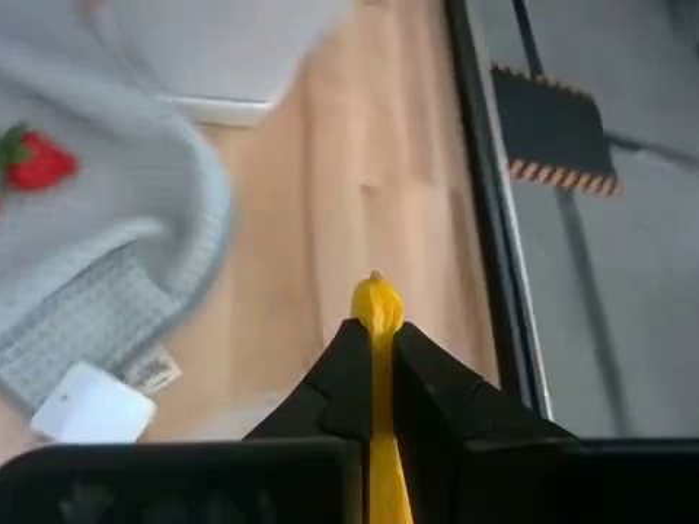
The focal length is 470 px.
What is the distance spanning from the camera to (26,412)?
0.219 m

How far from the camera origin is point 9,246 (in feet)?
0.752

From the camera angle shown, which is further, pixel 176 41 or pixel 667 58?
pixel 667 58

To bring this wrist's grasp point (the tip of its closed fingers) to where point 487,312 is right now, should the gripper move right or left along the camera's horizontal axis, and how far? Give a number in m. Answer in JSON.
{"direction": "right", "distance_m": 0.091}

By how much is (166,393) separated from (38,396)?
0.189 ft

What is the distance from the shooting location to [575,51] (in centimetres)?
208.8

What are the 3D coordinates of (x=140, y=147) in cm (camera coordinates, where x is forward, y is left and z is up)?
(26.8, 11.9, 6.5)

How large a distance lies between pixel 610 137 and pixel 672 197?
1.197 ft

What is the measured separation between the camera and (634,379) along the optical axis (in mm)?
1544

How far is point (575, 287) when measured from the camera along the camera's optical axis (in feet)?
5.209

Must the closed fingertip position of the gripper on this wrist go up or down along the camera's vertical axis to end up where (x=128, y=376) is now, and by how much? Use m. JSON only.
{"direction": "down", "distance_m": 0.039}

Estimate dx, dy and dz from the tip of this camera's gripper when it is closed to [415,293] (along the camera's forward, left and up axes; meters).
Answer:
(0.217, -0.036, -0.003)

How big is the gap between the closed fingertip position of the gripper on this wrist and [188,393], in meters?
0.177

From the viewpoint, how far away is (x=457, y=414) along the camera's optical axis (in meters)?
0.064

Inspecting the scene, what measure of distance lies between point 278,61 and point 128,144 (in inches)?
3.86

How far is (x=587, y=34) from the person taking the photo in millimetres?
2173

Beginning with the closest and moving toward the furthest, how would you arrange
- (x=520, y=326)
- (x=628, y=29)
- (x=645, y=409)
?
(x=520, y=326) → (x=645, y=409) → (x=628, y=29)

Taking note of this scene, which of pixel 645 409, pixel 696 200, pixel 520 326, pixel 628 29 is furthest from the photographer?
pixel 628 29

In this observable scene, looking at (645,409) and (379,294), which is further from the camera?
(645,409)

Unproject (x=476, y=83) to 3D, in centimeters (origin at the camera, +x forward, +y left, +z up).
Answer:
(41.2, -11.1, 15.5)

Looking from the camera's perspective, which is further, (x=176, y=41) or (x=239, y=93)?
(x=239, y=93)

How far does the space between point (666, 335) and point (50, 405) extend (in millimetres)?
1934

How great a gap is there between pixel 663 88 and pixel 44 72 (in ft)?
8.964

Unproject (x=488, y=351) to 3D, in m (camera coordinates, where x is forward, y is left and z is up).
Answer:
(0.333, -0.097, -0.063)

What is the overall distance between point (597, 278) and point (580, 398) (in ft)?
1.448

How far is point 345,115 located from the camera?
35.7 centimetres

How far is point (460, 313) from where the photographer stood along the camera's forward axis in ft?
1.099
